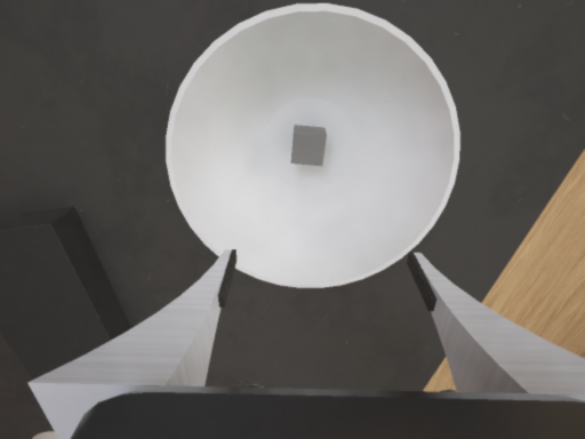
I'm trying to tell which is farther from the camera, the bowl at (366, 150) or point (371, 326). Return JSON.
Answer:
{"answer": "point (371, 326)"}
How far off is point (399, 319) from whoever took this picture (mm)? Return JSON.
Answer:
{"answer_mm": 326}
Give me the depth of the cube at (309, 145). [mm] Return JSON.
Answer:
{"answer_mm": 227}
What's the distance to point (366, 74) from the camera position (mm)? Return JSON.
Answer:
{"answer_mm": 214}
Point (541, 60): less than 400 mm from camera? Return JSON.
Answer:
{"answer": true}
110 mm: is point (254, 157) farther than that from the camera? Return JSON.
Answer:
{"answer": true}
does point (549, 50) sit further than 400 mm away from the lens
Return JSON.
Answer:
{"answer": false}
